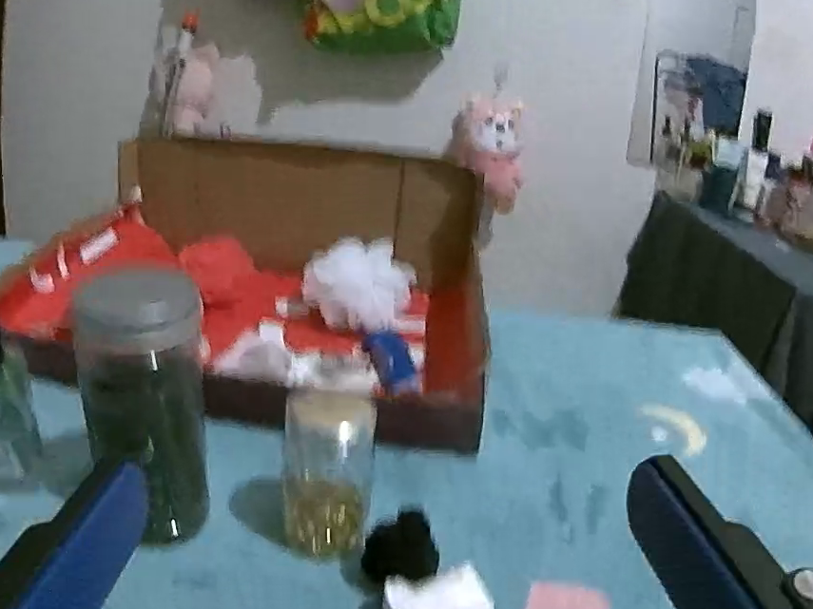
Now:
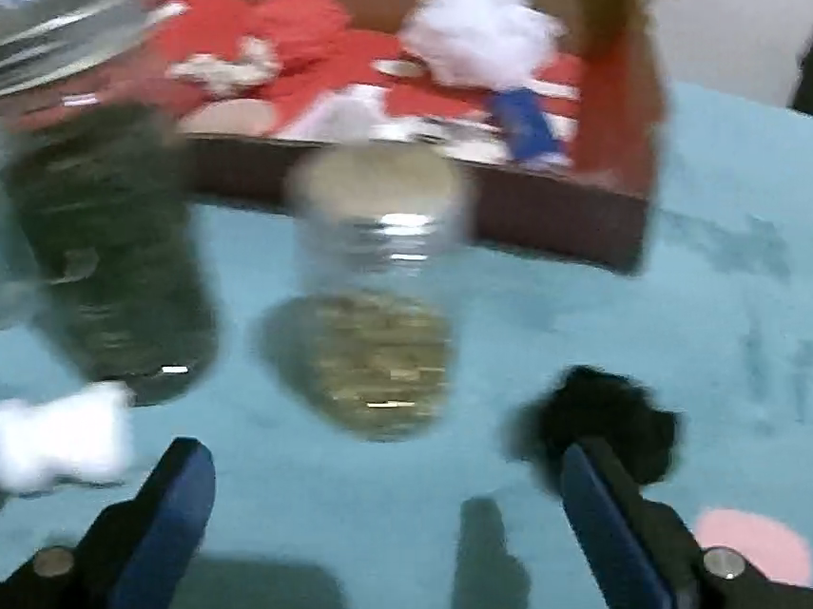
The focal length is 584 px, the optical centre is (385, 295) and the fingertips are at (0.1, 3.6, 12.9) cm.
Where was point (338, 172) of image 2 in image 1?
[304, 410]
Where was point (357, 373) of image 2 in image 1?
[311, 523]
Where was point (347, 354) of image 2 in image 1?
[305, 512]
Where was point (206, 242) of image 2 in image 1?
[204, 444]
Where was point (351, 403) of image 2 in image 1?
[307, 541]
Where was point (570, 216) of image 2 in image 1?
[426, 422]
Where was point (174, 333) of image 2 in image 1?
[189, 499]
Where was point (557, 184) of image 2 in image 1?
[415, 401]
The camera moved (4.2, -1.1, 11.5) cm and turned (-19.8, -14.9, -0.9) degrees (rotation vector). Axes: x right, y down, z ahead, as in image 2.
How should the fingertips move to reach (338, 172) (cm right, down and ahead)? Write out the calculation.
Same point in image 1: (304, 410)
Lens distortion: small
Corrected for the turn = (304, 410) rotated by (19.8, 14.9, 0.9) degrees = (458, 205)
Shift in x = 458 - 338 = 120 px
Pixels from centre = 458 - 385 = 73 px
Depth = (focal length * move right - pixels from centre * move ahead) / shift = (584 * 4.2 - 73 * 11.5) / 120 = (2452.8 - 839.5) / 120 = 1613.3 / 120 = 13.4 cm
Right of the camera = (x - centre x) * depth / focal length = (338 - 385) * 13.4 / 584 = -1.1 cm
Down from the camera = (y - centre y) * depth / focal length = (172 - 295) * 13.4 / 584 = -2.8 cm
From the fingertips = (right, down, depth) - fingertips = (-1.1, -2.8, 13.4) - (0.1, 3.6, 12.9) = (-1.2, -6.4, 0.5) cm
If I closed now, would that point be between the fingertips? no
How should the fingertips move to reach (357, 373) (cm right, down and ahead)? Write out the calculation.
Same point in image 1: (311, 523)
Lens distortion: too large to triangulate
Estimated depth ~ 15.9 cm
Right of the camera = (x - centre x) * depth / focal length = (357 - 385) * 15.9 / 584 = -0.8 cm
Down from the camera = (y - centre y) * depth / focal length = (373 - 295) * 15.9 / 584 = 2.1 cm
From the fingertips = (right, down, depth) - fingertips = (-0.8, 2.1, 15.9) - (0.1, 3.6, 12.9) = (-0.9, -1.5, 3.0) cm
If I closed now, would that point be between the fingertips? no
